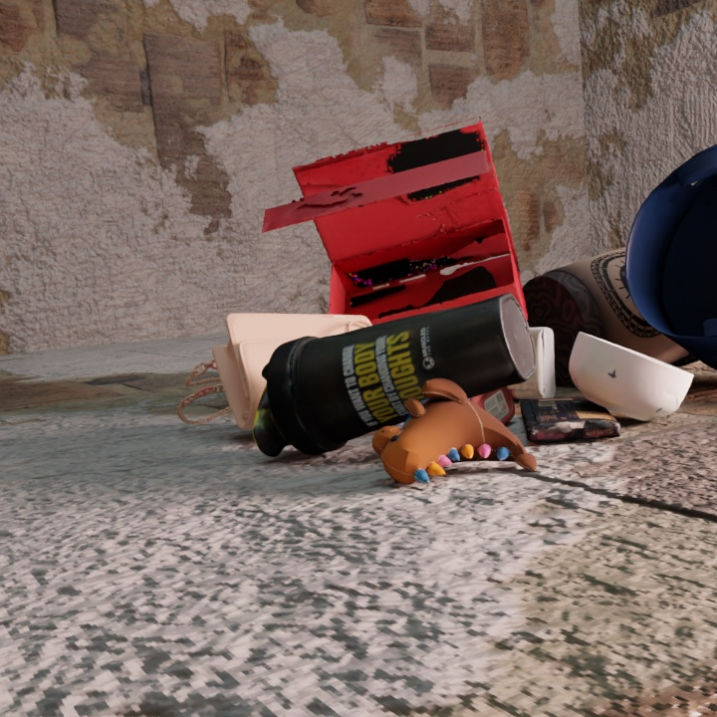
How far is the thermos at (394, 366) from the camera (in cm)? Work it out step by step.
Opposite edges: (255, 415), (535, 357)
Real size across the view ≈ 22.2 cm
Apparent size = √((535 - 255)² + (415 - 357)²) = 286 px
Focal length ≈ 910 px
Depth = focal length × real size / apparent size = 910 × 22.2 / 286 = 70.6 cm
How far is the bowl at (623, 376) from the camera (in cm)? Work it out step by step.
Opposite edges: (569, 360), (682, 402)
Real size across the view ≈ 10.4 cm
Apparent size = √((682 - 569)² + (402 - 360)²) = 121 px
Depth = focal length × real size / apparent size = 910 × 10.4 / 121 = 78.2 cm
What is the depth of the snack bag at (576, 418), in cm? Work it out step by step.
Opposite edges: (523, 421), (616, 420)
Real size across the view ≈ 8.0 cm
Apparent size = √((616 - 523)² + (421 - 420)²) = 93 px
Depth = focal length × real size / apparent size = 910 × 8.0 / 93 = 78.3 cm
